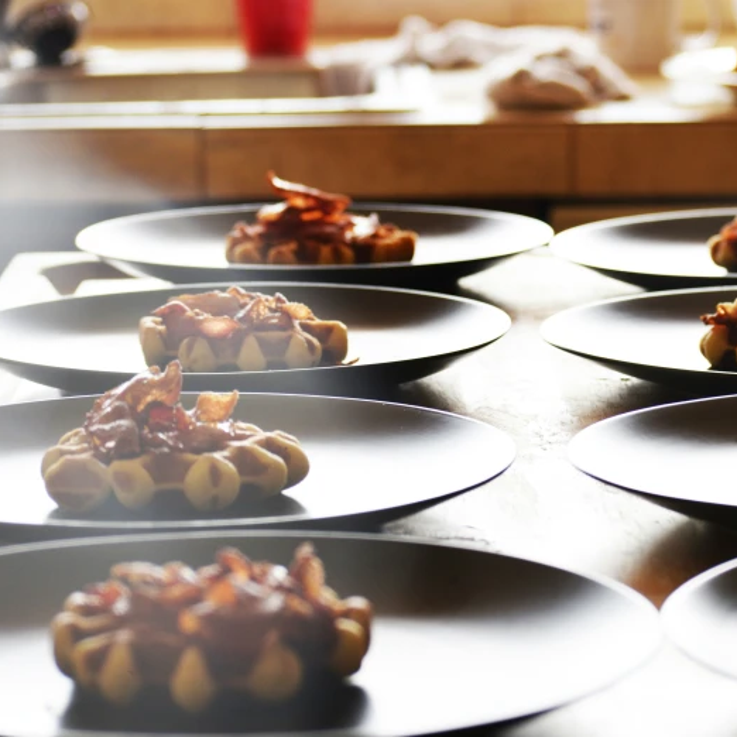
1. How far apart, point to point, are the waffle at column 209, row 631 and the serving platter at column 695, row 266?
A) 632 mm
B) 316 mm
A)
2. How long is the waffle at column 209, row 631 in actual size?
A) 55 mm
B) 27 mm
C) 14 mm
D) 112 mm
D)
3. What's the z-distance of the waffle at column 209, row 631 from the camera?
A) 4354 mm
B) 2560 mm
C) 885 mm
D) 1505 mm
C)
